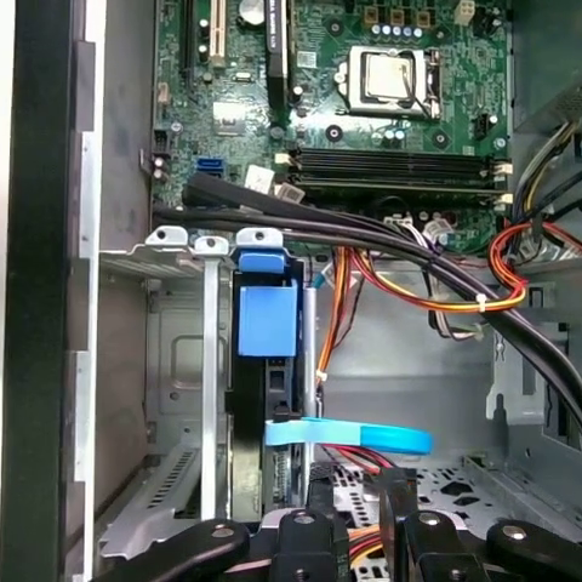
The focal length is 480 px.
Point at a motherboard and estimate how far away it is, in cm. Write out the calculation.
Location: (363, 103)
Endpoints: (154, 123), (507, 123)
Size in pixels = 507 - 154 = 353 px
Actual size ≈ 24.4 cm
Depth = focal length · actual size / size in pixels = 480 · 24.4 / 353 = 33.2 cm
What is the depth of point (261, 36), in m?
0.324
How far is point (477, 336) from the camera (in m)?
0.313
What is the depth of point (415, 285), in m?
0.346
